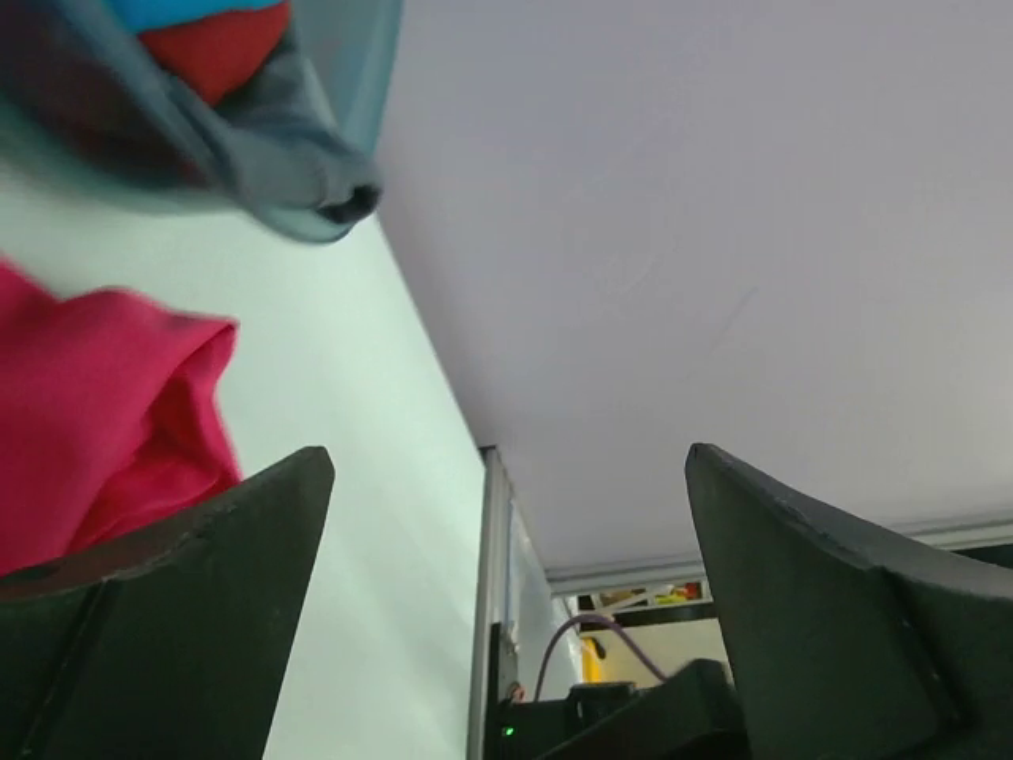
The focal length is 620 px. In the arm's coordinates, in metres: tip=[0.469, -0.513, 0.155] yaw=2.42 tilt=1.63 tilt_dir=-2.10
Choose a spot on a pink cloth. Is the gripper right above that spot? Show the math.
Pink cloth: pixel (114, 444)
Spot straight below the gripper: (40, 541)
Error right in the image ~ -0.015 m, ignoring height (the point only appears right of the landing spot because of the viewpoint)
Error up in the image ~ 0.017 m
Image right, in the arm's axes = (cos(yaw), sin(yaw)) = (cos(2.42), sin(2.42)) = (-0.751, 0.661)
Image up, in the arm's axes = (-sin(yaw), cos(yaw)) = (-0.661, -0.751)
Move = error right * image right + error up * image up = -0.015 * (-0.751, 0.661) + 0.017 * (-0.661, -0.751) = (0.000, -0.023) m
Target = tip + move = (0.469, -0.513) + (0.000, -0.023) = (0.469, -0.536) m
Length of the move = sqrt(0.000**2 + (-0.023)**2) = 0.023 m
Lined up (within 0.02 m)? 0.023 >= 0.02, so no
